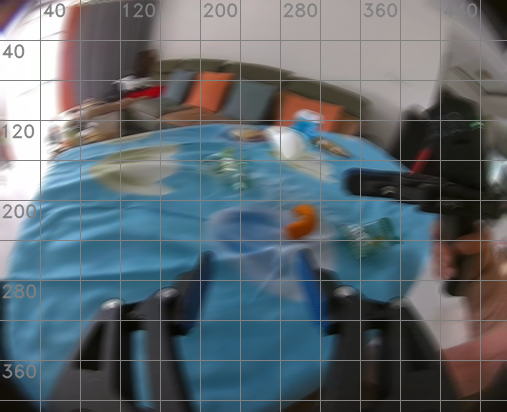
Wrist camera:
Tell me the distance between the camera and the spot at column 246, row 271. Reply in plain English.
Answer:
From the lens, the spot at column 246, row 271 is about 165 millimetres away.
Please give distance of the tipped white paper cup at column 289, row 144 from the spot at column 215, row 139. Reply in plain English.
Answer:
Straight-line distance, the tipped white paper cup at column 289, row 144 to the spot at column 215, row 139: 142 millimetres.
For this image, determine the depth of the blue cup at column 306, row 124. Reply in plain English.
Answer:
The z-distance from the camera to the blue cup at column 306, row 124 is 417 millimetres.
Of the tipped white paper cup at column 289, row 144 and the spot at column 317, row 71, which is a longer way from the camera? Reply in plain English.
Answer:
From the camera's viewpoint, the farther of the tipped white paper cup at column 289, row 144 and the spot at column 317, row 71 is the spot at column 317, row 71.
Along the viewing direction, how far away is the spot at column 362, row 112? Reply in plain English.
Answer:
The spot at column 362, row 112 appears at a camera distance of 1261 millimetres.
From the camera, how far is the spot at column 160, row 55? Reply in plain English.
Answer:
From the viewpoint of this photo, the spot at column 160, row 55 is 2247 millimetres away.
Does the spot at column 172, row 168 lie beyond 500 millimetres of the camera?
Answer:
no
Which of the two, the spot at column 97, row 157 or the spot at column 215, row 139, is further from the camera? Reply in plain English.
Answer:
As for the spot at column 97, row 157 and the spot at column 215, row 139, the farther away is the spot at column 215, row 139.
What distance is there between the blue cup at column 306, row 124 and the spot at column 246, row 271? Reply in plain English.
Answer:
The actual distance between the blue cup at column 306, row 124 and the spot at column 246, row 271 is close to 374 millimetres.
